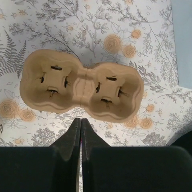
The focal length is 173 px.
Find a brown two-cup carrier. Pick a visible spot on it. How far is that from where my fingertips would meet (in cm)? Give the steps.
Where the fingertips would meet: at (81, 119), depth ≈ 14.9 cm
Brown two-cup carrier: at (82, 86), depth ≈ 27.0 cm
Ahead = object depth − fingertip depth = 27.0 − 14.9 = 12.1 cm
Right of the fingertips ≈ -0.1 cm
Down from the fingertips ≈ -3.7 cm
Distance = √(ahead² + right² + down²) = √(12.1² + (-0.1)² + (-3.7)²) = 12.7 cm
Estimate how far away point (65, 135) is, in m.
0.099
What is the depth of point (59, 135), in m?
0.399
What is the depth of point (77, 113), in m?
0.392
